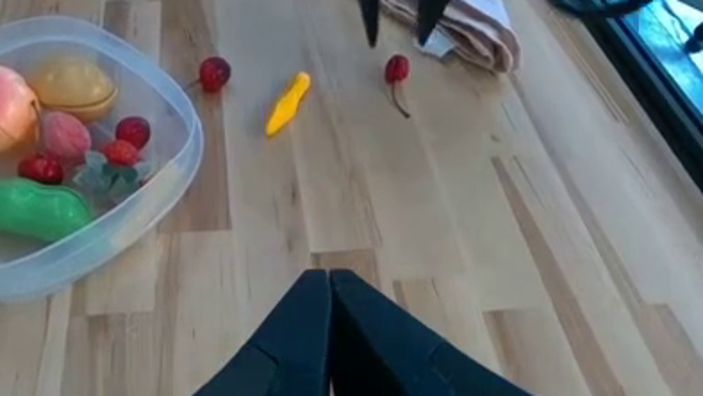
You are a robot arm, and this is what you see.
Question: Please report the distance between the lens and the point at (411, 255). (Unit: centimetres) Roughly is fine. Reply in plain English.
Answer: 34 centimeters from the camera.

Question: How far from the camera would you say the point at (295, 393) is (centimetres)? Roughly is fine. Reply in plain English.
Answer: The point at (295, 393) sits about 6 centimeters away.

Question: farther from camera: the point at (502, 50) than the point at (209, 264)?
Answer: Yes.

